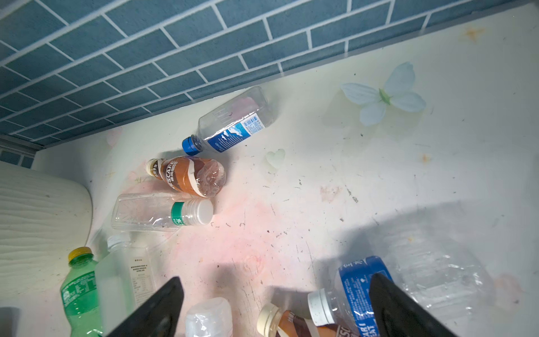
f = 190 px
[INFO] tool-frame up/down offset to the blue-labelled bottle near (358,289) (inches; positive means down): 3.5
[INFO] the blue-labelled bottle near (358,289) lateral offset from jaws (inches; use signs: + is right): 3.3
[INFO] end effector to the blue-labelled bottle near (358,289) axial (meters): 0.057
